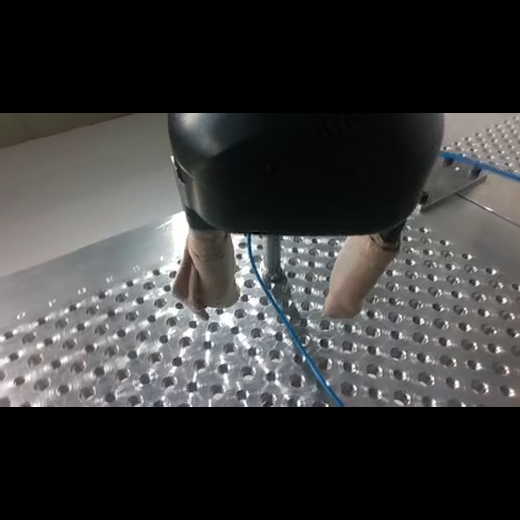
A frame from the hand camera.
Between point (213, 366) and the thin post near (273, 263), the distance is 8.3cm.
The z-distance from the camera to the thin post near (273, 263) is 26.2cm.
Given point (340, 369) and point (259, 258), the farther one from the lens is point (259, 258).
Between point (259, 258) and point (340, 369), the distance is 11.0cm.
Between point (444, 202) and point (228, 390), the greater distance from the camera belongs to point (444, 202).
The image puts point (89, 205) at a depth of 34.8cm.
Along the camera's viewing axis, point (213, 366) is 22.0cm out.
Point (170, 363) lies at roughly 22.2cm from the camera.
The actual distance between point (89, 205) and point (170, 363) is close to 20.2cm.
